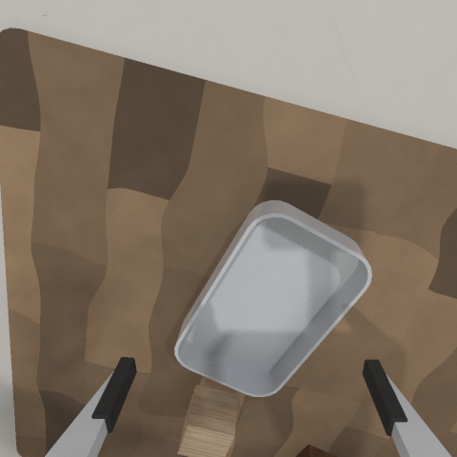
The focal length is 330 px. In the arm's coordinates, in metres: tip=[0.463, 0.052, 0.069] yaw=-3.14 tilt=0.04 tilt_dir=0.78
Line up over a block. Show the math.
Block: at (208, 423)
Going straight down, the gripper lands at: (254, 239)
Offset right in the image ≈ -0.035 m
Offset up in the image ≈ -0.155 m
Image right, in the arm's axes = (cos(yaw), sin(yaw)) = (cos(-3.14), sin(-3.14)) = (-1.000, -0.002)
Image up, in the arm's axes = (-sin(yaw), cos(yaw)) = (0.002, -1.000)
Move = offset right * image right + offset up * image up = -0.035 * (-1.000, -0.002) + (-0.155) * (0.002, -1.000) = (0.035, 0.155) m
Goal = tip + move = (0.463, 0.052) + (0.035, 0.155) = (0.498, 0.207) m
Length of the move = sqrt(0.035^2 + 0.155^2) = 0.159 m
Lined up to begin with (within 0.02 m)? 0.159 >= 0.02, so no
